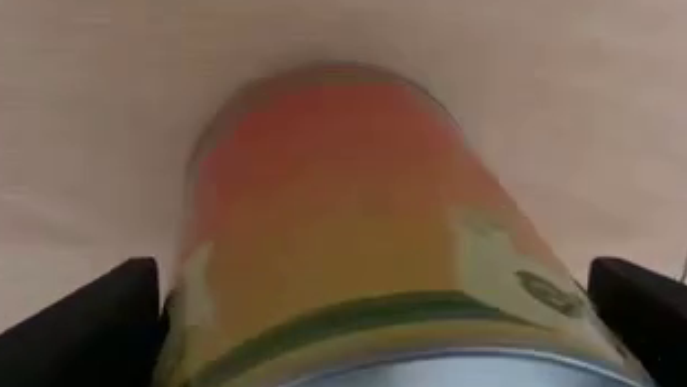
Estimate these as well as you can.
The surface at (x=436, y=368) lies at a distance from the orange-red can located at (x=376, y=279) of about 0.5 in.
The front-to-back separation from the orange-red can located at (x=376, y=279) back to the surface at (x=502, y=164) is 4.0 in.
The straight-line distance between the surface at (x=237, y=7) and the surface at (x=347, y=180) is 2.5 in.
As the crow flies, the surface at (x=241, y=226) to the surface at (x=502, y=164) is 3.8 in.
